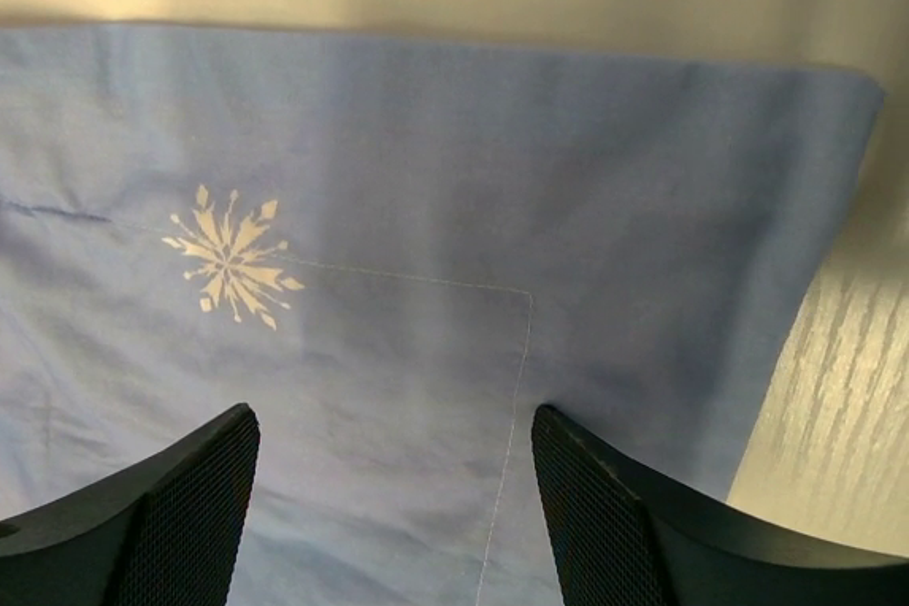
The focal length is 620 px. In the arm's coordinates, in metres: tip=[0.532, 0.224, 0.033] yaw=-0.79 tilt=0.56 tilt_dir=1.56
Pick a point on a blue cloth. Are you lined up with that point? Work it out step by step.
Blue cloth: pixel (395, 243)
Going straight down, the gripper lands at: (411, 388)
Gap right in the picture ≈ -0.004 m
Gap up in the picture ≈ 0.038 m
Picture right, in the arm's axes = (cos(yaw), sin(yaw)) = (cos(-0.79), sin(-0.79)) = (0.704, -0.710)
Picture up, in the arm's axes = (-sin(yaw), cos(yaw)) = (0.710, 0.704)
Move = gap right × picture right + gap up × picture up = -0.004 × (0.704, -0.710) + 0.038 × (0.710, 0.704) = (0.024, 0.030) m
New position = tip + move = (0.532, 0.224) + (0.024, 0.030) = (0.556, 0.254) m
Distance to move = √(0.024² + 0.030²) = 0.038 m
Lined up (within 0.02 m)? 0.038 ≥ 0.02, so no
